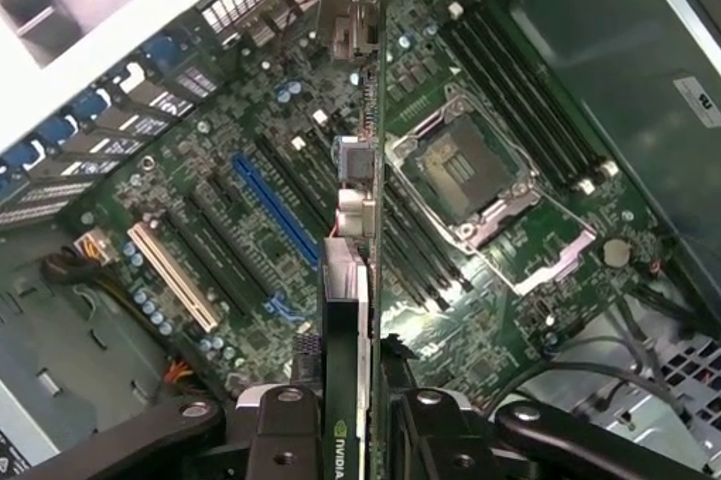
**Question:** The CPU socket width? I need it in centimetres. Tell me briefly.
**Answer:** A gripper closing on the CPU socket needs an opening of about 7.6 centimetres.

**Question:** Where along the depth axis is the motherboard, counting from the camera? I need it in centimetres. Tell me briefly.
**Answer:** The range from the camera to the motherboard is 38.5 centimetres.

